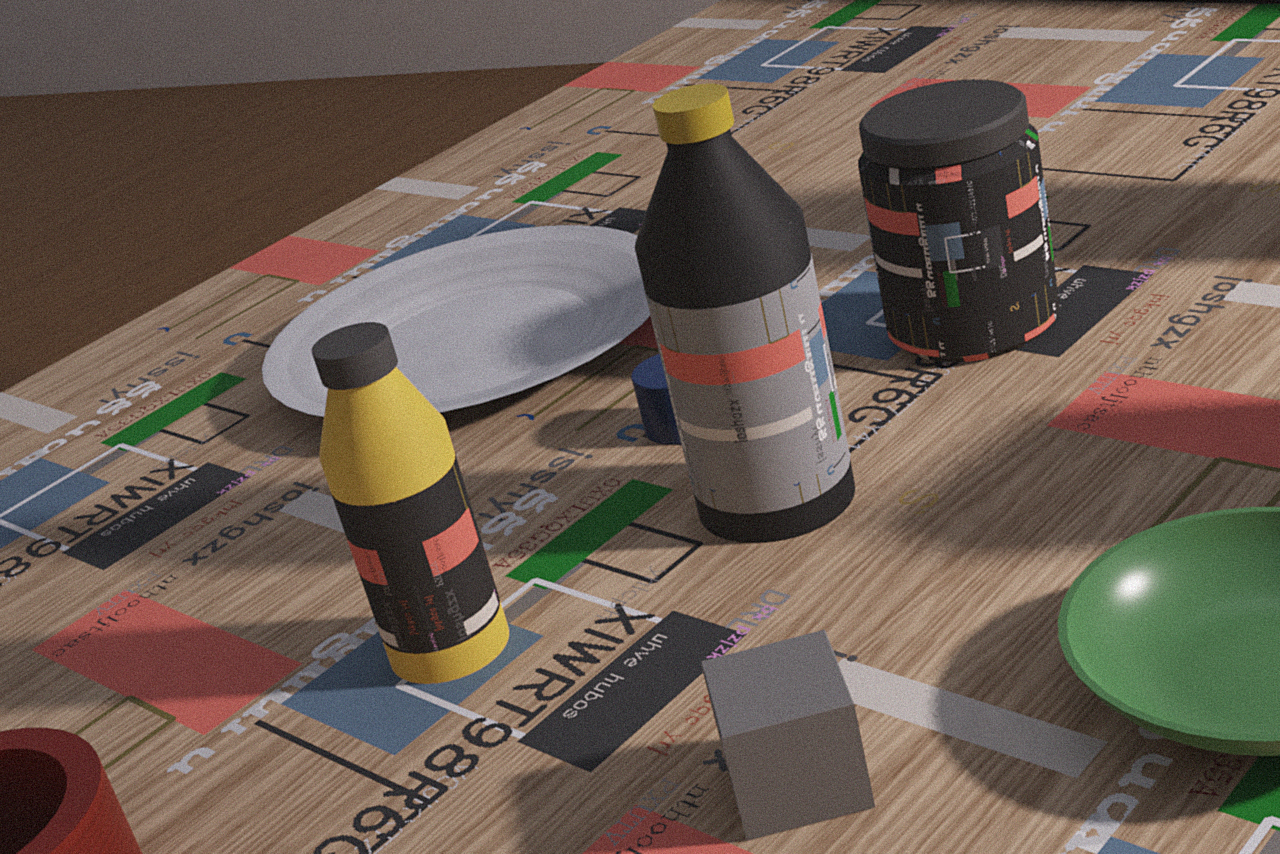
Operator: Tell me how far into the scene the jar sits, measured from the camera. Answer in inches. Digits only.
Robot: 32.6
Operator: Measure longest side of the bottle at (740, 331). Answer in inches. Digits only.
Robot: 7.5
Operator: 4 inches wide hole, the jar pass or not
Robot: yes
Operator: Figure out whether the block or the bottle at (740, 331) is nearer the camera.
Robot: block
Operator: width check, the bottle at (740, 331) vs 5.4 inches: is it wider
Robot: no
Operator: Please check if the block's width goes beyond 0.85 inches.
Robot: yes
Operator: How long is it, the jar? Answer in inches. Digits only.
Robot: 5.3
